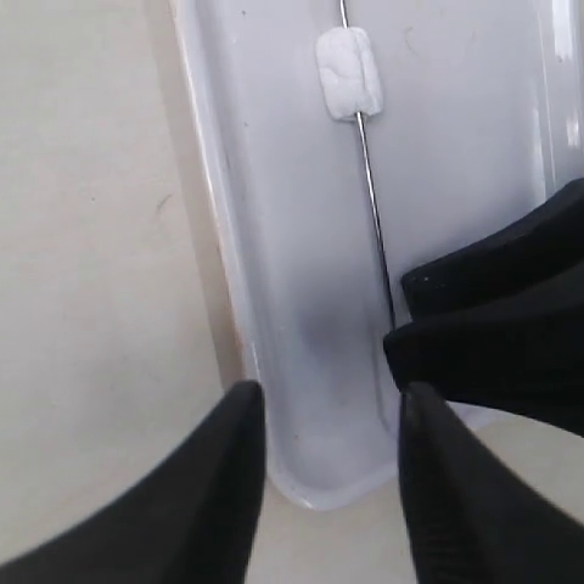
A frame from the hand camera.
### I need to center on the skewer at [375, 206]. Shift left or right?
Right.

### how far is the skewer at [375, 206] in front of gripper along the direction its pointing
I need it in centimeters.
11.6 centimeters.

